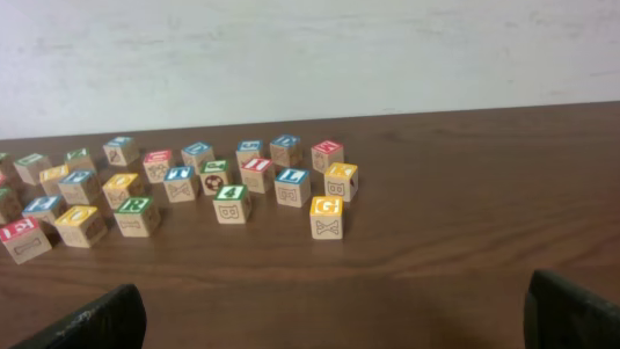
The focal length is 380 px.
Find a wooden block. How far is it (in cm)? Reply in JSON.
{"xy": [22, 235], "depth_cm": 35.4}
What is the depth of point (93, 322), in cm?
7.6
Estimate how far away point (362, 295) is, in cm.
30.4
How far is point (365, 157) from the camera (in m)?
0.498
